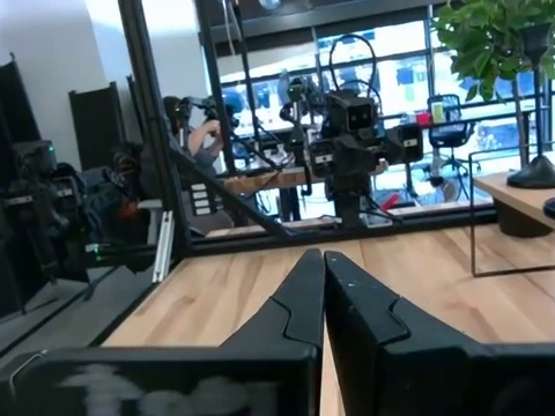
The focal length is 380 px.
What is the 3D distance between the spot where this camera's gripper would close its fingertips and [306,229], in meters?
0.69

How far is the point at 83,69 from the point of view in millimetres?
3263

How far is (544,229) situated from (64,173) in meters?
0.89

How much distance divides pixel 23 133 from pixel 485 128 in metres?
4.02

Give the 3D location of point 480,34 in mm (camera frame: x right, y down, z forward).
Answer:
(313, -268, 559)

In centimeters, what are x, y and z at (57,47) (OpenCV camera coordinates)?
(-186.4, -135.8, 324.1)

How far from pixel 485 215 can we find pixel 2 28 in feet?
13.16

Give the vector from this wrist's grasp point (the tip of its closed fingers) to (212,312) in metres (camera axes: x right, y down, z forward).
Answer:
(-0.111, 0.136, 0.450)

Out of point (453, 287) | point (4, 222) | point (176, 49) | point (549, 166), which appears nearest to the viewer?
point (549, 166)

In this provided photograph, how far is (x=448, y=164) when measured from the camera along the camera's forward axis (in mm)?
3432

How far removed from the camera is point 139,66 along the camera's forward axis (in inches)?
28.38

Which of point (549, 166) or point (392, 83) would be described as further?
point (392, 83)

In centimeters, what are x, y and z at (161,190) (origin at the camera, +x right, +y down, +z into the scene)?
(-23.5, -3.6, 77.2)

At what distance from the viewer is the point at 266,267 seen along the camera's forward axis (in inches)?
27.44

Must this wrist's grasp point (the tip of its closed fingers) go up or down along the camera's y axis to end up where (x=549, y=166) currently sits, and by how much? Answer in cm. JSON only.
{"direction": "up", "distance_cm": 6.4}

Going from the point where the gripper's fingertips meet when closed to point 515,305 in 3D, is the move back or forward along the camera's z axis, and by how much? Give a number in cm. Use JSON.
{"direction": "forward", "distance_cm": 33.1}

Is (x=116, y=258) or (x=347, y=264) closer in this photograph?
(x=347, y=264)

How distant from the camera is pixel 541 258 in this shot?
544 millimetres

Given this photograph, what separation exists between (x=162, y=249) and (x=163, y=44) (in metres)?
2.98

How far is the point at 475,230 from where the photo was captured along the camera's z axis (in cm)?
69.8

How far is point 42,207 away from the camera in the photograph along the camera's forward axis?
70.2 cm

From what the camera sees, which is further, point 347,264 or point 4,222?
point 4,222

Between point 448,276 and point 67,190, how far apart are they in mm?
697

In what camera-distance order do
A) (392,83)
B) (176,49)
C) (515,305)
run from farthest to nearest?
1. (392,83)
2. (176,49)
3. (515,305)

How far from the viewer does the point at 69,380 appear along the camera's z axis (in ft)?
0.12

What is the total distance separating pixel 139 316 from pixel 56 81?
3.42 meters

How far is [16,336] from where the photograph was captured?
257.9cm
